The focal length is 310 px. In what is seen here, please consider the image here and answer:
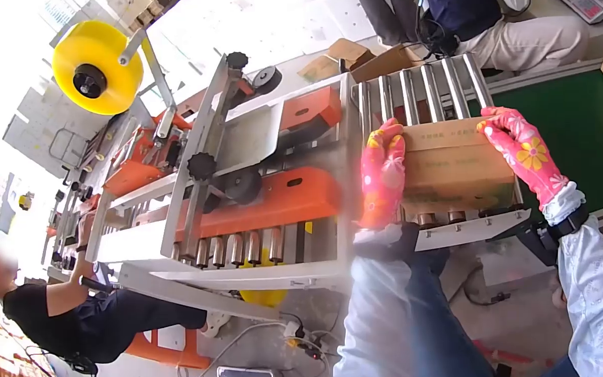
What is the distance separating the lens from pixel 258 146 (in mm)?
599

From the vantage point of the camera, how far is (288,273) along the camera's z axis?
60.8 centimetres

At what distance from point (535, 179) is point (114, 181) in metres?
0.92

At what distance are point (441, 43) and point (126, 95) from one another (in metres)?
1.00

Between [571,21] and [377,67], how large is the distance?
2.448 feet

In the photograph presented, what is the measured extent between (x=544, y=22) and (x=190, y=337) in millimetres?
1847

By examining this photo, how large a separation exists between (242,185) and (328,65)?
851 mm

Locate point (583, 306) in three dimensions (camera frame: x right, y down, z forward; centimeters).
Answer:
(34.5, 15.9, 24.8)

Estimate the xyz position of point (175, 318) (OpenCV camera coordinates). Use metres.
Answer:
(-0.519, 0.501, 1.076)

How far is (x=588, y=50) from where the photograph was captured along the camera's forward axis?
1.886ft

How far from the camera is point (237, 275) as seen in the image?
0.68 meters

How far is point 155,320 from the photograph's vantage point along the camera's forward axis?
39.79 inches

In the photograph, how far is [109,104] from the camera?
49.5cm

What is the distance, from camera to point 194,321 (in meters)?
1.19

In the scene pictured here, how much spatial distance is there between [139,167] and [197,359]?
39.74 inches

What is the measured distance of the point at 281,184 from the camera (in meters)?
0.61

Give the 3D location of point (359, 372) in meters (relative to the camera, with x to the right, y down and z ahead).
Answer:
(0.061, 0.227, 0.329)

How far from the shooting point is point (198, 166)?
1.847ft
